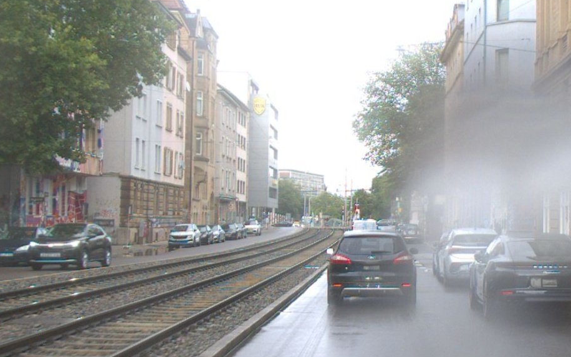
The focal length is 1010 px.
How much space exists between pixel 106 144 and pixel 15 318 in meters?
55.0

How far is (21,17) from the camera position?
1840 inches

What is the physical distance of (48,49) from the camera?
43348 mm

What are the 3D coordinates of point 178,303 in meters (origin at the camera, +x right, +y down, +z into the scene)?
(-2.12, 2.39, 20.47)

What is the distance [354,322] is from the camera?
52.5 feet

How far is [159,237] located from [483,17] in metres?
32.3

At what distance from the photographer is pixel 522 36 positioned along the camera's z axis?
53.7 metres

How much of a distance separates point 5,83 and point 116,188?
2689 centimetres

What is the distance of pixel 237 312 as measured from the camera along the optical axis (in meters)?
18.2

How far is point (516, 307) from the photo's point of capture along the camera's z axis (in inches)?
626

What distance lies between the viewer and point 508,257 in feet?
52.1

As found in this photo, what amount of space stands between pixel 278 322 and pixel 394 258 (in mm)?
3641

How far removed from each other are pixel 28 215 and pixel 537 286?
44432 millimetres

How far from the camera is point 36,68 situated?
147ft

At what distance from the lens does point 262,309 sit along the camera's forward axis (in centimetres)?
1787

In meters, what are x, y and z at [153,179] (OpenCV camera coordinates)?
(-9.66, 0.11, 76.00)

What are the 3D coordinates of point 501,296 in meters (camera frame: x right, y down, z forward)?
(3.49, 1.82, 16.01)

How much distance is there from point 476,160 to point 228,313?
44.3 meters
